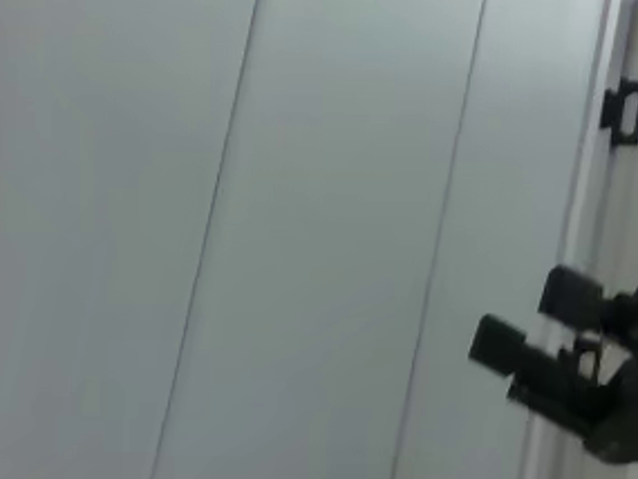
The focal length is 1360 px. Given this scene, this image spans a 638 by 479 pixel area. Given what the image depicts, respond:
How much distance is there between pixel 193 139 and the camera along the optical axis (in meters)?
0.650

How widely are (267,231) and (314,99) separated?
0.270 feet

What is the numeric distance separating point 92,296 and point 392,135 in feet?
1.007

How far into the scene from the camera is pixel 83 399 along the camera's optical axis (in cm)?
61.0

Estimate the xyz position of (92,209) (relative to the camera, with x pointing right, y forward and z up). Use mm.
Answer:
(-98, 587, 13)

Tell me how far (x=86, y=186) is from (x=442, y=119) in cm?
39.0

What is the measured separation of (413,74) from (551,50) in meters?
0.264

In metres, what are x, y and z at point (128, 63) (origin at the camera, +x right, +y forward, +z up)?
(-0.083, 0.591, 0.077)

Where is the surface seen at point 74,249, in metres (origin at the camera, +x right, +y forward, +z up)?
(-0.105, 0.583, -0.004)

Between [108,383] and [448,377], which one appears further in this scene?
[448,377]

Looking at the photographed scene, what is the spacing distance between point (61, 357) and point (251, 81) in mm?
184

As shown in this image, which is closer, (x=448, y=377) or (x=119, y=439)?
(x=119, y=439)

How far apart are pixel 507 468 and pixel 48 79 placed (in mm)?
700

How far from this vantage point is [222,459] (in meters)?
0.730

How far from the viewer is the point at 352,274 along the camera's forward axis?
0.830 m

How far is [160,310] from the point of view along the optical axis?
0.651 m

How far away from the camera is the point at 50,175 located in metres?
0.558

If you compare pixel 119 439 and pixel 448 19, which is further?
pixel 448 19

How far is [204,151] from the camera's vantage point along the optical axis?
0.660 metres

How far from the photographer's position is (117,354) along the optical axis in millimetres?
625

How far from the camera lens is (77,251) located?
583mm
